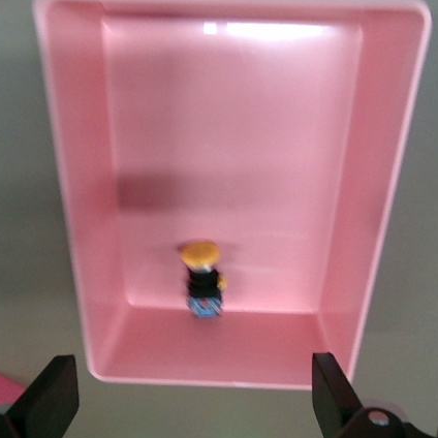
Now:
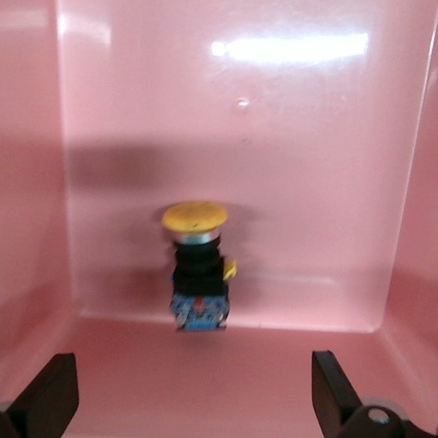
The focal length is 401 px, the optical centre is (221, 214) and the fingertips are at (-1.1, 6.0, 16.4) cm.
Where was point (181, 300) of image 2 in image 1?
[192, 299]
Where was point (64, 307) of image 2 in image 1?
[122, 301]
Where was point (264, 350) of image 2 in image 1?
[246, 326]
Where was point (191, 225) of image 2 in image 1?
[197, 261]
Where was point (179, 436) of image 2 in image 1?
[195, 377]
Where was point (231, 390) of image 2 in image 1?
[225, 352]
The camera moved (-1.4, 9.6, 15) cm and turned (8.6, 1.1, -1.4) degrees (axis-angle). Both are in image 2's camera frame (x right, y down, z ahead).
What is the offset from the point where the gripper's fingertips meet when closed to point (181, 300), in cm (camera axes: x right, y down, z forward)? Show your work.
Same point in image 1: (192, 299)
Lens distortion: small
Corrected for the turn = (192, 299) rotated by (-8.6, -1.1, 1.4) degrees = (180, 364)
Shift in y = 364 - 300 = 64 px
Pixels from centre = 364 - 214 = 150 px
Depth = (focal length * move down - pixels from centre * move ahead) / shift = (401 * 9.6 - 150 * 15) / 64 = (3849.6 - 2250) / 64 = 1599.6 / 64 = 25.0 cm
Right of the camera = (x - centre x) * depth / focal length = (181 - 221) * 25.0 / 401 = -2.5 cm
Down from the camera = (y - centre y) * depth / focal length = (300 - 214) * 25.0 / 401 = 5.4 cm
From the fingertips = (right, down, depth) - fingertips = (-2.5, 5.4, 25.0) - (-1.1, 6.0, 16.4) = (-1.4, -0.6, 8.6) cm
Between the fingers? no
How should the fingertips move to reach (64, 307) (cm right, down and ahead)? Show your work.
Same point in image 1: (122, 301)
Lens distortion: small
Corrected for the turn = (122, 301) rotated by (-8.6, -1.1, 1.4) degrees = (106, 365)
Shift in y = 365 - 307 = 58 px
Pixels from centre = 365 - 214 = 151 px
Depth = (focal length * move down - pixels from centre * move ahead) / shift = (401 * 9.6 - 151 * 15) / 58 = (3849.6 - 2265) / 58 = 1584.6 / 58 = 27.3 cm
Right of the camera = (x - centre x) * depth / focal length = (64 - 221) * 27.3 / 401 = -10.7 cm
Down from the camera = (y - centre y) * depth / focal length = (307 - 214) * 27.3 / 401 = 6.3 cm
From the fingertips = (right, down, depth) - fingertips = (-10.7, 6.3, 27.3) - (-1.1, 6.0, 16.4) = (-9.6, 0.3, 10.9) cm
Between the fingers? no
